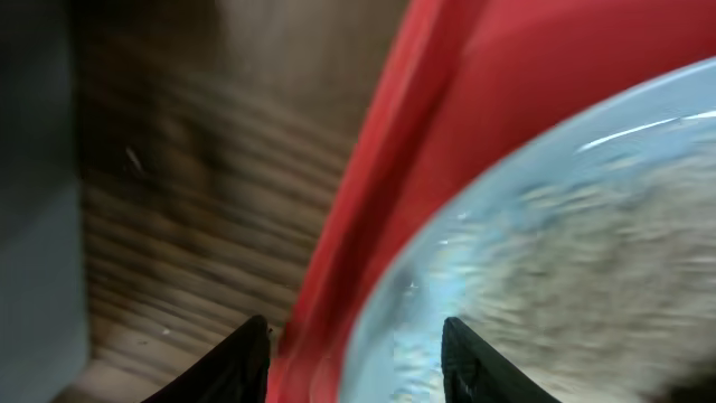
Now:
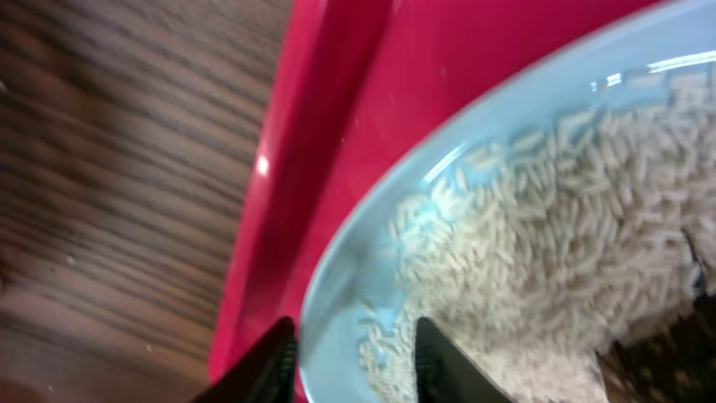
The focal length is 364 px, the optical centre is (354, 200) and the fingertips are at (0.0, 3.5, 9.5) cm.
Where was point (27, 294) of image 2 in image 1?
[110, 370]
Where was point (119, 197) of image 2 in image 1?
[224, 263]
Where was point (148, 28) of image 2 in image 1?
[280, 113]
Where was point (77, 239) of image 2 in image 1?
[177, 309]
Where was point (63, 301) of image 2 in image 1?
[145, 374]
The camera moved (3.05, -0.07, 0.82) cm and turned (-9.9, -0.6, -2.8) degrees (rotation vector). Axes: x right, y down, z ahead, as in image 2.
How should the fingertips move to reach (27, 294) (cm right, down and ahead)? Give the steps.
Match in image 1: (110, 370)
Lens distortion: small
Without the rotation = (110, 370) rotated by (9.9, 0.6, 2.8) degrees = (124, 287)
Shift in x = 124 − 27 = 97 px
Pixels from centre = 124 − 354 = -230 px
Depth = (focal length × move right − pixels from centre × move ahead) / shift = (364 × 3.05 − (-230) × 0.82) / 97 = (1110.2 − (-188.6)) / 97 = 1298.8 / 97 = 13.4 cm
Right of the camera ≈ -12.2 cm
Down from the camera ≈ 3.5 cm
Offset = (right, down, depth) − fingertips = (-12.2, 3.5, 13.4) − (0.0, 3.5, 9.5) = (-12.2, 0.0, 3.9) cm
Between the fingers? no
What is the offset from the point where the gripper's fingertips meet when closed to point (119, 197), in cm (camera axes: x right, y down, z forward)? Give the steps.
Match in image 1: (224, 263)
Lens distortion: small
Without the rotation = (224, 263) rotated by (9.9, 0.6, 2.8) degrees = (229, 193)
Shift in x = 229 − 119 = 110 px
Pixels from centre = 229 − 354 = -125 px
Depth = (focal length × move right − pixels from centre × move ahead) / shift = (364 × 3.05 − (-125) × 0.82) / 110 = (1110.2 − (-102.5)) / 110 = 1212.7 / 110 = 11.0 cm
Right of the camera = (x − centre x) × depth / focal length = (119 − 354) × 11.0 / 364 = -7.1 cm
Down from the camera = (y − centre y) × depth / focal length = (197 − 200) × 11.0 / 364 = -0.1 cm
Offset = (right, down, depth) − fingertips = (-7.1, -0.1, 11.0) − (0.0, 3.5, 9.5) = (-7.1, -3.6, 1.5) cm
Between the fingers? no
